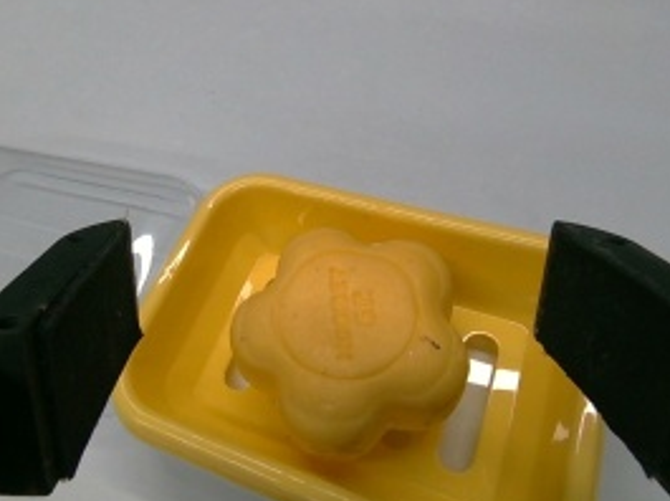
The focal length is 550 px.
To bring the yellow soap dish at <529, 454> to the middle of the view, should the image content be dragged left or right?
Left
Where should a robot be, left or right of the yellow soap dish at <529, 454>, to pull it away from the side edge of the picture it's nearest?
Left
